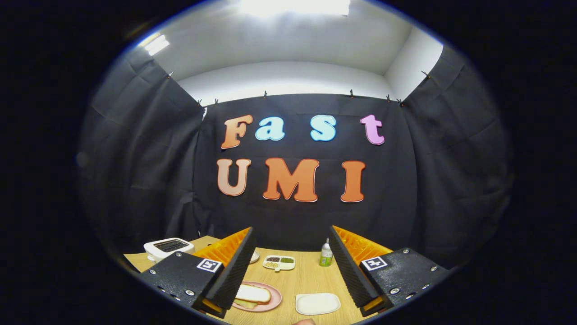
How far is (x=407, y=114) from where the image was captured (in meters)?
1.026

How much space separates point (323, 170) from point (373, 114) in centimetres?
74.2

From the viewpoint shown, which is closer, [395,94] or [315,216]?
[315,216]

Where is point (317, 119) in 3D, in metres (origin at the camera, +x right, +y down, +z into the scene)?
(0.194, -0.435, 1.096)

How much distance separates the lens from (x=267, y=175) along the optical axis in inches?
40.25

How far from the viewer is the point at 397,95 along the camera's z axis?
2.121 m

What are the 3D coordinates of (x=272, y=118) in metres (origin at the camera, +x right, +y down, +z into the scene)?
(-0.160, -0.468, 1.148)

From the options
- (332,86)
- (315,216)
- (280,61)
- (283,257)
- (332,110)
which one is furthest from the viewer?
(280,61)

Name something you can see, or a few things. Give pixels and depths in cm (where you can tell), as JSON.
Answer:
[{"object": "pink plate", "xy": [270, 304]}, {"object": "small green-labelled bottle", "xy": [326, 253], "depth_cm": 57.2}, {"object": "white toaster", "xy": [169, 247]}, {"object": "bench", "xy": [310, 280]}, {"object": "small divided dish", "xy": [280, 262], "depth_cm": 60.8}, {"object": "white tray", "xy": [317, 304]}]

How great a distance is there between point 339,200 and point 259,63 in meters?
3.299

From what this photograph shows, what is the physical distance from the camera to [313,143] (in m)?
1.034

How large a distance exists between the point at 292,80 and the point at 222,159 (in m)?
2.048

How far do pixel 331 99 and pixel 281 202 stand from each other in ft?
3.541

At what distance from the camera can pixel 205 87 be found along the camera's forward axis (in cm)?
223.9

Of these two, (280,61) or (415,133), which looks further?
(280,61)

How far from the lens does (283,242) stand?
890 mm

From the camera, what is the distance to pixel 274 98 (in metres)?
1.245

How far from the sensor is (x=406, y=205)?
820mm
